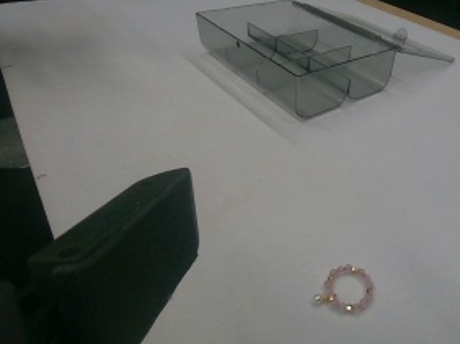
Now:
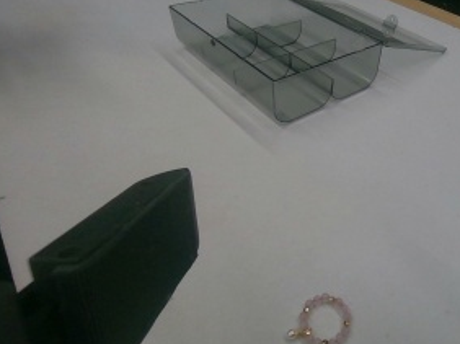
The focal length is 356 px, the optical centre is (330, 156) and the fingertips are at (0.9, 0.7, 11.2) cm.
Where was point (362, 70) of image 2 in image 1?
[376, 75]
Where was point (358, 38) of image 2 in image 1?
[372, 44]
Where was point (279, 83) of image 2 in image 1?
[301, 80]
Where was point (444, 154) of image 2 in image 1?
[455, 150]
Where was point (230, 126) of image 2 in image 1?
[252, 121]
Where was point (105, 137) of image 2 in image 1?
[134, 127]
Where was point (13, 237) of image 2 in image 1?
[54, 210]
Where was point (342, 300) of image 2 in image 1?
[364, 270]
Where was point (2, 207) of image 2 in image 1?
[44, 184]
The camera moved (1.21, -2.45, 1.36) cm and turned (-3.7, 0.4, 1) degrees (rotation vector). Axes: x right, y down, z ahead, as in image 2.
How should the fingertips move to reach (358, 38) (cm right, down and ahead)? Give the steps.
In image 1: (372, 44)
Lens distortion: small
Without the rotation = (372, 44) rotated by (3.7, -0.4, -1) degrees = (368, 18)
Parallax in y = 18 - 38 = -20 px
Pixels from centre = 18 - 156 = -138 px
Depth = (focal length · move down - pixels from centre · move ahead) / parallax = (356 · (-2.45) - (-138) · 1.36) / (-20) = (-872.2 - (-187.68)) / (-20) = -684.52 / (-20) = 34.2 cm
Right of the camera = (x - centre x) · depth / focal length = (358 - 330) · 34.2 / 356 = 2.7 cm
Down from the camera = (y - centre y) · depth / focal length = (38 - 156) · 34.2 / 356 = -11.3 cm
Offset = (right, down, depth) - fingertips = (2.7, -11.3, 34.2) - (0.9, 0.7, 11.2) = (1.8, -12.0, 23.0) cm
Between the fingers? no
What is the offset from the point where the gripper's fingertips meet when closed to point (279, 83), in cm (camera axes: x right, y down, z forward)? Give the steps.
In image 1: (301, 80)
Lens distortion: small
Without the rotation = (301, 80) rotated by (3.7, -0.4, -1) degrees = (296, 56)
Parallax in y = 56 - 83 = -27 px
Pixels from centre = 56 - 156 = -100 px
Depth = (focal length · move down - pixels from centre · move ahead) / parallax = (356 · (-2.45) - (-100) · 1.36) / (-27) = (-872.2 - (-136)) / (-27) = -736.2 / (-27) = 27.3 cm
Right of the camera = (x - centre x) · depth / focal length = (279 - 330) · 27.3 / 356 = -3.9 cm
Down from the camera = (y - centre y) · depth / focal length = (83 - 156) · 27.3 / 356 = -5.6 cm
Offset = (right, down, depth) - fingertips = (-3.9, -5.6, 27.3) - (0.9, 0.7, 11.2) = (-4.8, -6.3, 16.1) cm
Between the fingers? no
